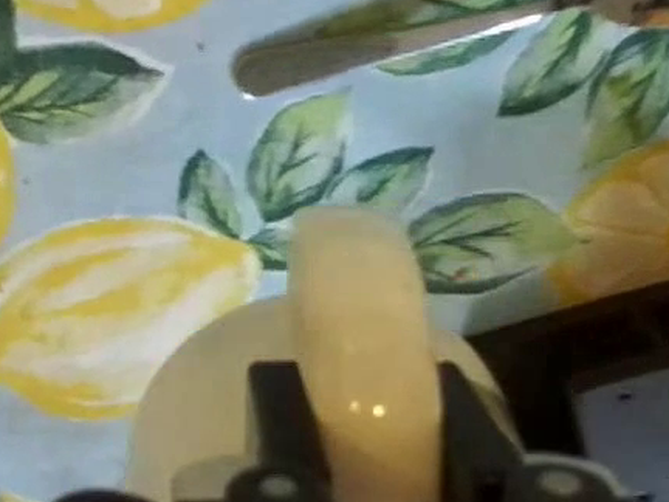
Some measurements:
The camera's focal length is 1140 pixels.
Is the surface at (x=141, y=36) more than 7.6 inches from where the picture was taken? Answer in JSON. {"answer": true}
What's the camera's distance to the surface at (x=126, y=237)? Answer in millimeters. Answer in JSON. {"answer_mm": 314}
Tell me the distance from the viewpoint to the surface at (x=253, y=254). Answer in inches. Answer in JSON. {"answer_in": 12.7}
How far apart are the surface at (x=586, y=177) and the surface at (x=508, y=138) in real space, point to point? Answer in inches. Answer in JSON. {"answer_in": 1.0}
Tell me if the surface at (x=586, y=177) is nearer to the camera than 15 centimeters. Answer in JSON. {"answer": false}
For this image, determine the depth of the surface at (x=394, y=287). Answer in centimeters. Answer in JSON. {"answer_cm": 16.7}
